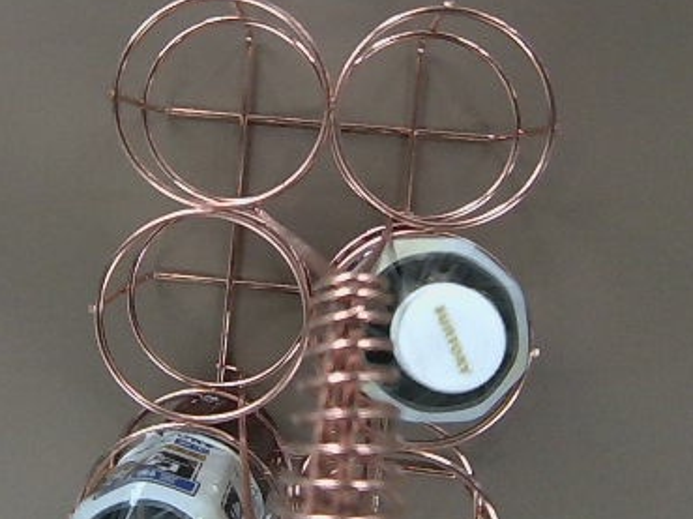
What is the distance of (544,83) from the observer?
0.46 meters

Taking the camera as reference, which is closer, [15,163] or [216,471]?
[216,471]

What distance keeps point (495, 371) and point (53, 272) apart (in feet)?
0.94

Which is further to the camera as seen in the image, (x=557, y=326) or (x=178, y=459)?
(x=557, y=326)

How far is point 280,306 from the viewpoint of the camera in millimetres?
466

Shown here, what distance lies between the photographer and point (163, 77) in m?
0.45

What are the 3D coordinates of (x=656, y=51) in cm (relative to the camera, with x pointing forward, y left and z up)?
(45.7, -15.8, 10.7)

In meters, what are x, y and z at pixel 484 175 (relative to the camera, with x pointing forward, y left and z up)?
(0.461, -0.071, 0.044)

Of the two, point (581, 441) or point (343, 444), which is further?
point (581, 441)

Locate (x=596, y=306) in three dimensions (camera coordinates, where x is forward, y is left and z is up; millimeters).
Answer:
(469, -129, -24)

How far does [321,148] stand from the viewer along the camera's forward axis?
0.46m

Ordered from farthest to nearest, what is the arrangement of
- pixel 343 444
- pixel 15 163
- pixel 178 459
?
pixel 15 163 → pixel 178 459 → pixel 343 444

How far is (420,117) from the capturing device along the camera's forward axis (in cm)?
45.7

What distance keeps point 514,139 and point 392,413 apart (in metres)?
0.22

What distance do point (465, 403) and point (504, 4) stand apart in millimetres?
255

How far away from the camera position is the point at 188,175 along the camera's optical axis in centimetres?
45.8

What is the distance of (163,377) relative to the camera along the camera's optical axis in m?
0.47

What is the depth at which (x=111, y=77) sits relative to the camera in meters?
0.45

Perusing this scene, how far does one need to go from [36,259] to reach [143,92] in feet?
0.35

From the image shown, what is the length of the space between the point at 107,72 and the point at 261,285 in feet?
0.46

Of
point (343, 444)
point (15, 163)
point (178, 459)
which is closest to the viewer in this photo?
point (343, 444)

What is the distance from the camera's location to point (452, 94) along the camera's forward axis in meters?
0.46

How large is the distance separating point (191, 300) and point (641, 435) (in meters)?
0.25
